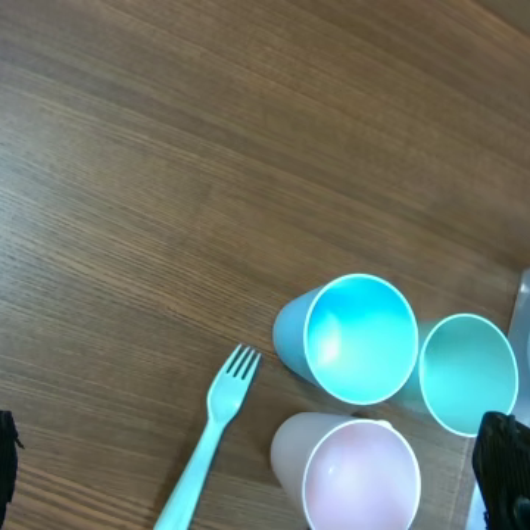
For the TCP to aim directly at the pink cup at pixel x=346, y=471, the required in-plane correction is 61 mm to the right and 169 mm down.
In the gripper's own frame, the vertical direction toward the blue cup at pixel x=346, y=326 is down.
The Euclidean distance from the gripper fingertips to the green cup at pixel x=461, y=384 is 287 mm.
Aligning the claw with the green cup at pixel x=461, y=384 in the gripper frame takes 150 mm to the right and 150 mm down.
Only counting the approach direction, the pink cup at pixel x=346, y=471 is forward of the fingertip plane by 136 mm.
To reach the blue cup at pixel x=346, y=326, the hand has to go right.
